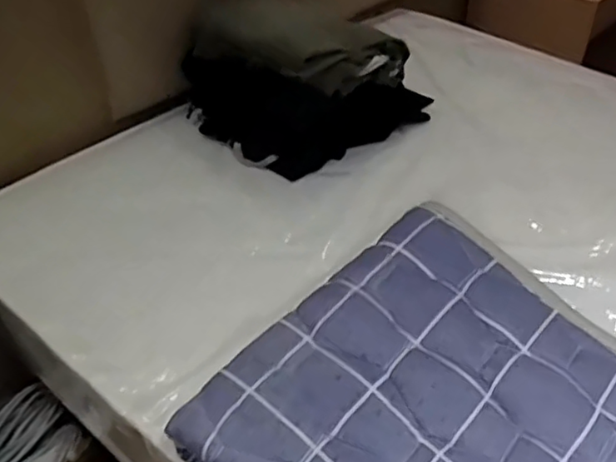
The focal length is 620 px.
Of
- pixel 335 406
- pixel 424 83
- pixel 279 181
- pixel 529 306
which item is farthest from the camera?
pixel 424 83

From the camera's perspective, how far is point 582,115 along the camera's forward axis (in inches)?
43.55

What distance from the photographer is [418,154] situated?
3.499 ft

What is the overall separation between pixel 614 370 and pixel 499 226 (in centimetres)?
32.1

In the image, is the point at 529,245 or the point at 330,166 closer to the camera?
the point at 529,245

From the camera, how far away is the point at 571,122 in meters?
1.092

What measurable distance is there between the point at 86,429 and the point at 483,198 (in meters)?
0.795

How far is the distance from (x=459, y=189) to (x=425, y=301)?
0.352 meters

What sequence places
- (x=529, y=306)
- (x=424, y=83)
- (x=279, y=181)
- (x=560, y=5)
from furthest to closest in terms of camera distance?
(x=560, y=5) > (x=424, y=83) > (x=279, y=181) > (x=529, y=306)

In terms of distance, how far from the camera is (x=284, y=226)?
3.036ft

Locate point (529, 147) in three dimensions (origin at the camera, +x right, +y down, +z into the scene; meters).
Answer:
(0.388, -0.146, 1.052)

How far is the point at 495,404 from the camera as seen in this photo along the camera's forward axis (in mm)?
618

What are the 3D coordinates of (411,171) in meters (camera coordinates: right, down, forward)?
(0.176, -0.102, 1.038)

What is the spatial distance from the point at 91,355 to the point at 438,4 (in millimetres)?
1412

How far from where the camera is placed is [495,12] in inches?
68.36

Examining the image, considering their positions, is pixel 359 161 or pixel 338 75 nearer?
pixel 338 75

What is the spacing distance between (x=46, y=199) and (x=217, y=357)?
45.0 cm

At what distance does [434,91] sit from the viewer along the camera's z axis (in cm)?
119.1

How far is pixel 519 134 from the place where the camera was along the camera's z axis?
108.0 centimetres

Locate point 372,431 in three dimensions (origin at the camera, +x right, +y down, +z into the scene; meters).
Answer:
(0.063, 0.194, 0.596)

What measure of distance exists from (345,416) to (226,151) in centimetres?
60.8

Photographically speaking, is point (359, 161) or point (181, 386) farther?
point (359, 161)

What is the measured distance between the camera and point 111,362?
2.507ft
